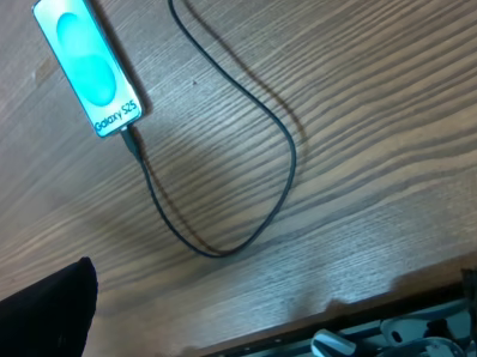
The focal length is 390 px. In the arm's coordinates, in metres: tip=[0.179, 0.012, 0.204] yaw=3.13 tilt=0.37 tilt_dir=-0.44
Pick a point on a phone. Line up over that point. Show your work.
Phone: at (62, 10)
Going straight down, the gripper lands at: (382, 113)
Error right in the picture ~ -0.301 m
Error up in the picture ~ 0.078 m
Picture right, in the arm's axes = (cos(yaw), sin(yaw)) = (cos(3.13), sin(3.13)) = (-1.000, 0.012)
Picture up, in the arm's axes = (-sin(yaw), cos(yaw)) = (-0.012, -1.000)
Move = error right * picture right + error up * picture up = -0.301 * (-1.000, 0.012) + 0.078 * (-0.012, -1.000) = (0.300, -0.082) m
Target = tip + move = (0.179, 0.012) + (0.300, -0.082) = (0.479, -0.070) m
Length of the move = sqrt(0.300**2 + (-0.082)**2) = 0.311 m
Lined up before the move (within 0.02 m)? 0.311 >= 0.02, so no
